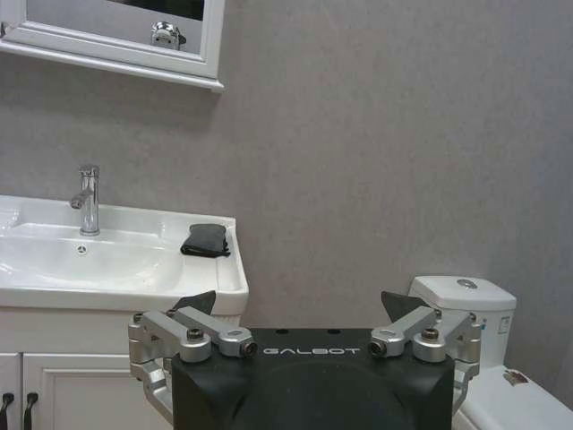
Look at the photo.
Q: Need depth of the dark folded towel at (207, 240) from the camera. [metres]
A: 0.918 m
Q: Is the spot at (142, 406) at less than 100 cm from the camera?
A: Yep
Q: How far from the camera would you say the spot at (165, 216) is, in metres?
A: 1.007 m
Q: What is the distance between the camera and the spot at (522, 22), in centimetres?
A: 108.4 cm
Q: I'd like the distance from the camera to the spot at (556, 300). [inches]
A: 55.5 in
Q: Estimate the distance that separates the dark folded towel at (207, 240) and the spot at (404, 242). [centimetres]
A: 68.7 cm
